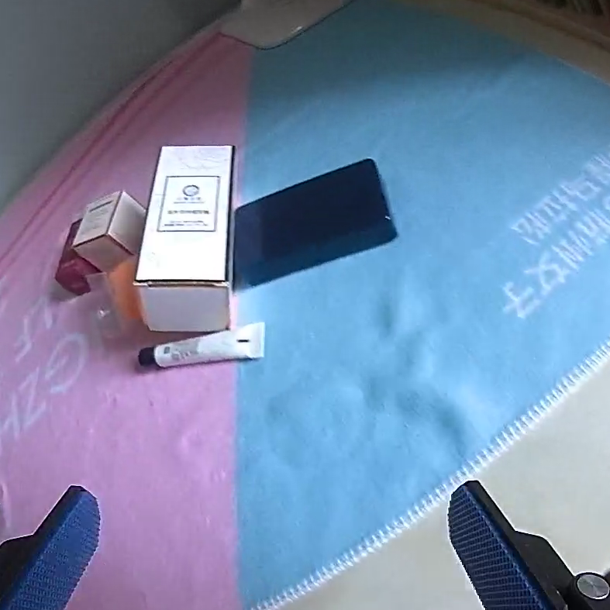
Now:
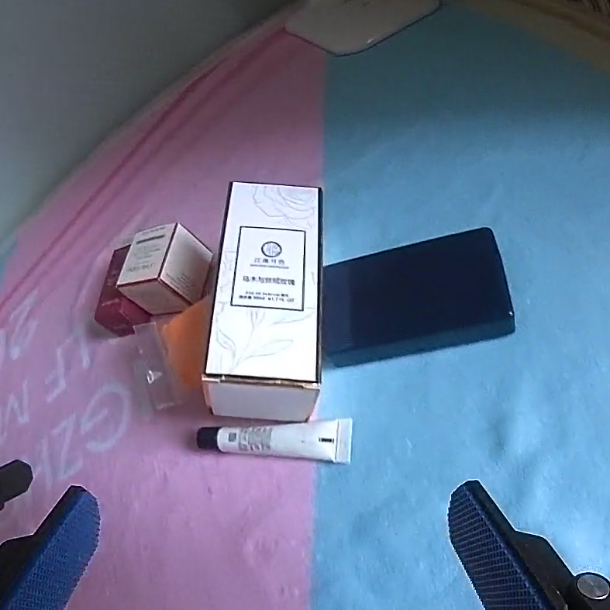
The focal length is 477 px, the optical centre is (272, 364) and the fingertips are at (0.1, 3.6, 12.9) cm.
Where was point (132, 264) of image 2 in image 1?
[85, 227]
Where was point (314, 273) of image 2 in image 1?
[225, 205]
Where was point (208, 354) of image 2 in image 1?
[138, 268]
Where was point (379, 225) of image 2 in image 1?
[286, 174]
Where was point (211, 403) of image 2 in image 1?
[147, 320]
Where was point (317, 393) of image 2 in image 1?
[228, 292]
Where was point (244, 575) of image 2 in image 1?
[180, 470]
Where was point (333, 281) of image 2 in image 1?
[247, 217]
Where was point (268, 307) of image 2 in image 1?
[187, 231]
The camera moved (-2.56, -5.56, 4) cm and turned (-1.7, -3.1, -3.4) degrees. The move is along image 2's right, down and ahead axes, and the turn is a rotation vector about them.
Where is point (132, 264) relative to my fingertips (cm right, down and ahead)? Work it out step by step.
Same point in image 1: (85, 227)
Lens distortion: too large to triangulate
Depth by eye ~ 29.0 cm
Right of the camera ~ -8.9 cm
Down from the camera ~ -6.4 cm
Offset = (right, down, depth) - fingertips = (-8.9, -6.4, 29.0) - (0.1, 3.6, 12.9) = (-9.0, -10.0, 16.1) cm
Between the fingers? no
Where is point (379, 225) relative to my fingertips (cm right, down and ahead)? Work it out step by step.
Same point in image 1: (286, 174)
Lens distortion: too large to triangulate
Depth by eye ~ 25.8 cm
Right of the camera ~ 6.0 cm
Down from the camera ~ -7.9 cm
Offset = (right, down, depth) - fingertips = (6.0, -7.9, 25.8) - (0.1, 3.6, 12.9) = (5.9, -11.5, 12.9) cm
Between the fingers? no
